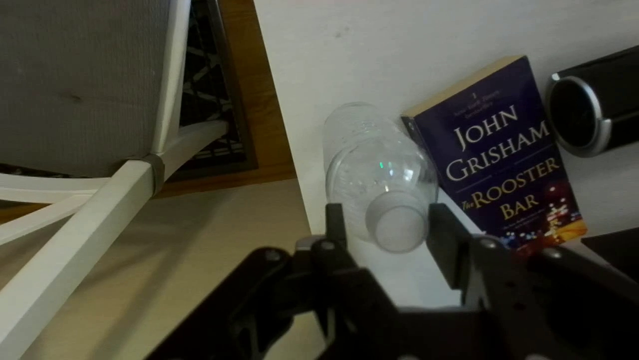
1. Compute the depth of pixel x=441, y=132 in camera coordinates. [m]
about 0.323 m
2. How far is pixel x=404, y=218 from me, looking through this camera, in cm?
about 16.5 cm
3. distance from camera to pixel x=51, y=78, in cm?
about 47.1 cm
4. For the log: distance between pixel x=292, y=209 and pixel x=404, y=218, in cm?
about 71.4 cm
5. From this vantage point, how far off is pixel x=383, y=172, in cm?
about 18.8 cm
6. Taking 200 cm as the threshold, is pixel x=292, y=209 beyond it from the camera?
no
